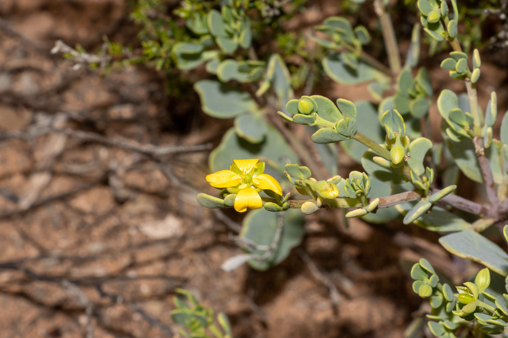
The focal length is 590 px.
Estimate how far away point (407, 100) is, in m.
0.312
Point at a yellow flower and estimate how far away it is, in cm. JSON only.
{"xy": [246, 183], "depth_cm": 20.9}
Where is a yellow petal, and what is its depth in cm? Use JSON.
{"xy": [223, 179], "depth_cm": 20.8}
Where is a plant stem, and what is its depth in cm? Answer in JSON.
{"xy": [356, 201], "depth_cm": 22.1}
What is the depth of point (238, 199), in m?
0.201
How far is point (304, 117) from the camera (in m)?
0.210
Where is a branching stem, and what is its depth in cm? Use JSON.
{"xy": [485, 170], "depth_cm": 26.0}
